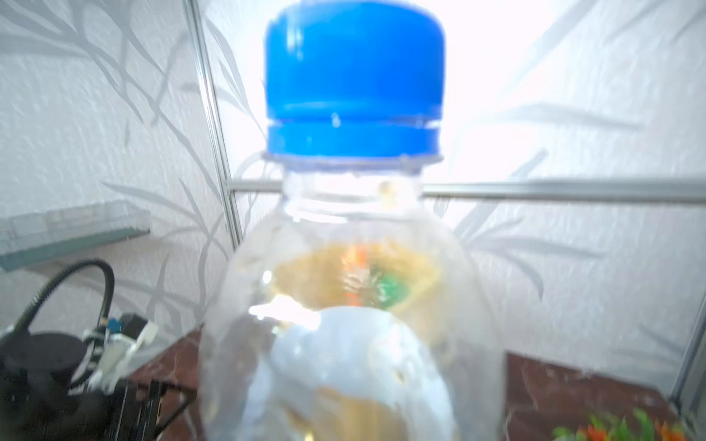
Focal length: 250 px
The spot at column 414, row 344 sits 3.1 inches from the camera.
Of the spot at column 483, row 103 and the spot at column 127, row 241, the camera is farther from the spot at column 127, row 241.
From where the picture was taken, the spot at column 626, row 298 is about 19.5 inches away.
Of the spot at column 85, row 390 and the spot at column 171, row 278, the more remote from the camera is the spot at column 171, row 278.
The spot at column 626, row 298 and the spot at column 483, row 103 sit about 18.3 inches from each other.
The depth of the spot at column 100, row 386 is 12.8 inches.
Between the spot at column 100, row 386 and the spot at column 414, row 344, the distance is 17.8 inches.
